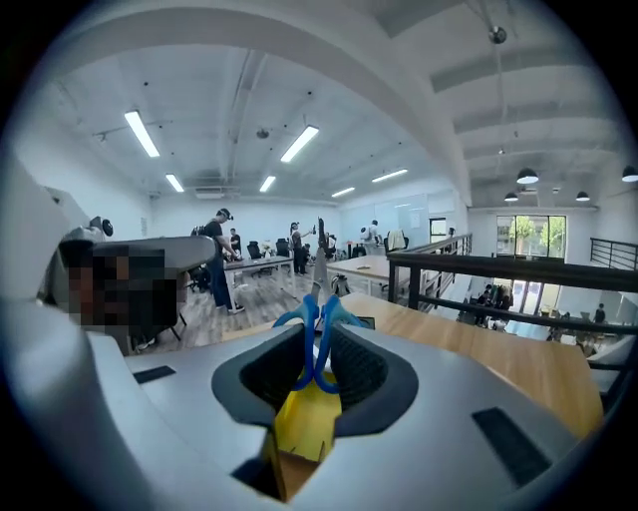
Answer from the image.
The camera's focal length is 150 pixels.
(1) In this image, which is closer: the spot at x=376, y=174 or the spot at x=267, y=261? Return JSON.
Solution: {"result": "spot at x=267, y=261"}
(2) Between the spot at x=308, y=152 and the spot at x=241, y=237, what's the distance? (in feet) Return JSON.
Solution: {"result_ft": 12.2}
(3) Let me know the depth of the spot at x=241, y=237. (in feet) Return JSON.
Solution: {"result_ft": 17.2}
(4) Quick one: the spot at x=308, y=152 nearer the lens than the spot at x=215, y=291? Return JSON.
Solution: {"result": false}
(5) Depth to the spot at x=231, y=131, please. (in feet) Return JSON.
Solution: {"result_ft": 7.4}
(6) distance the spot at x=376, y=174 and the spot at x=215, y=291
(in feet) Return JSON.
Solution: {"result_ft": 20.8}
